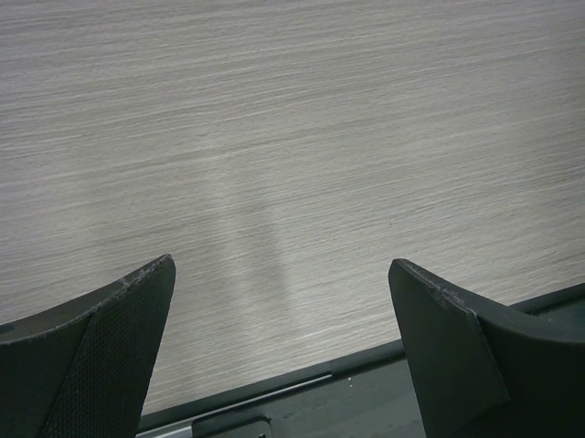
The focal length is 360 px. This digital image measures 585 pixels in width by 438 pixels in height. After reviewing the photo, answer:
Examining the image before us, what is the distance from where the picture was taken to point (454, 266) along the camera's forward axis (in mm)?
384

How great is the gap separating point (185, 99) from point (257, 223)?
0.474 feet

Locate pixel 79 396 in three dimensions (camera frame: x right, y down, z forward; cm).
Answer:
(-4.9, 4.0, 8.1)

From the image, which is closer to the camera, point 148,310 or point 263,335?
point 148,310

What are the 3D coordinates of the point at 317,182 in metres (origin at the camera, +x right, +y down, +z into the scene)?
(0.025, -0.040, 0.371)

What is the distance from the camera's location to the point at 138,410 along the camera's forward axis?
0.376ft

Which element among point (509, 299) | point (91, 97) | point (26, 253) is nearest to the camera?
point (26, 253)

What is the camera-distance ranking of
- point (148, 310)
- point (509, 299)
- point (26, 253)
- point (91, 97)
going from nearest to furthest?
point (148, 310)
point (26, 253)
point (91, 97)
point (509, 299)

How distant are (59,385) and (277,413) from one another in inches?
11.93

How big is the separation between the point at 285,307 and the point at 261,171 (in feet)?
0.45

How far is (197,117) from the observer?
360 millimetres

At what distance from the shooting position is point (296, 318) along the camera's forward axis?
35.0cm

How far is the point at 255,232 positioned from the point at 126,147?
14.9 cm

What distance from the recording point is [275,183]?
0.36m

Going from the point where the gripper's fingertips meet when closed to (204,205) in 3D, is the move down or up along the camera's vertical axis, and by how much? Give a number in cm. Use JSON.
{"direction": "up", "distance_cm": 3.3}

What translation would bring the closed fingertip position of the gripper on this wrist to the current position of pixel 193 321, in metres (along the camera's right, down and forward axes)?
(-0.090, 0.076, 0.186)

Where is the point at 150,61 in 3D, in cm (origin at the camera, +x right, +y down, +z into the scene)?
(-14.5, -16.1, 36.0)

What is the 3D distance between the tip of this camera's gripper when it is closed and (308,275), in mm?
212

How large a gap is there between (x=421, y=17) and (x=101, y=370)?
472 mm

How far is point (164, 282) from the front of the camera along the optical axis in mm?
138

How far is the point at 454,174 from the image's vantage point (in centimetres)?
39.7

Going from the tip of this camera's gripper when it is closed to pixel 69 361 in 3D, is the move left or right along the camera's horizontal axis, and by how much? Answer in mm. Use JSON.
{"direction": "left", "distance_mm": 45}

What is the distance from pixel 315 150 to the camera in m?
0.38

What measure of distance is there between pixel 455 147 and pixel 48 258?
1.405 ft

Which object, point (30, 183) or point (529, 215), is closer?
point (30, 183)

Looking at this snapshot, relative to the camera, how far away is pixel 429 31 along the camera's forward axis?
0.42 m
